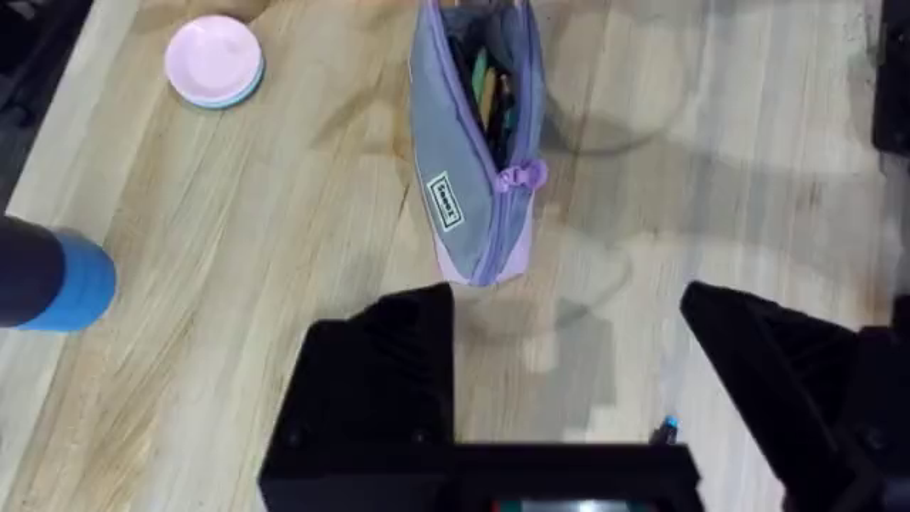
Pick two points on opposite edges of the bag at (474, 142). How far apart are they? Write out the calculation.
Real size ≈ 9.1 cm
Opposite edges: (414, 144), (538, 140)
Apparent size = √((538 - 414)² + (144 - 140)²) = 124 px
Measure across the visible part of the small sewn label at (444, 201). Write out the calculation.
Real size ≈ 3.9 cm
Opposite edges: (436, 178), (455, 227)
Apparent size = √((455 - 436)² + (227 - 178)²) = 53 px
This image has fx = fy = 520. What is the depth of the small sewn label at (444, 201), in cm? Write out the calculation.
Depth = focal length · real size / apparent size = 520 · 3.9 / 53 = 38.3 cm
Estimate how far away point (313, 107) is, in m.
0.447
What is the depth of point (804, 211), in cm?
43.7
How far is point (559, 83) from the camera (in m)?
0.455
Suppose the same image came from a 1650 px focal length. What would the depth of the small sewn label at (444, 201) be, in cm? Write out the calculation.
Depth = focal length · real size / apparent size = 1650 · 3.9 / 53 = 121.4 cm
